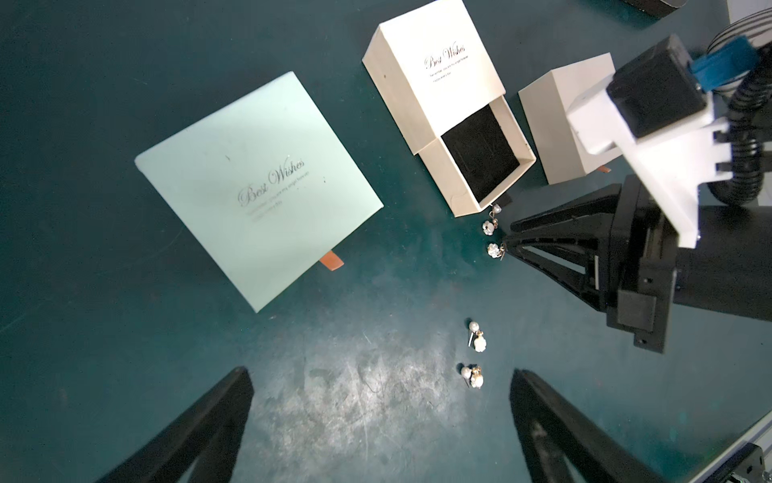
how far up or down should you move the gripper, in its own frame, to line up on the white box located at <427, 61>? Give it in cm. 10.4 centimeters up.
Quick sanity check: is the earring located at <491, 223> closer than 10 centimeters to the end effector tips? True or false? False.
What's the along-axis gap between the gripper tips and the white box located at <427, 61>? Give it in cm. 15.4 centimeters.
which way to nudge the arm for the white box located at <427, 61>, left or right Right.
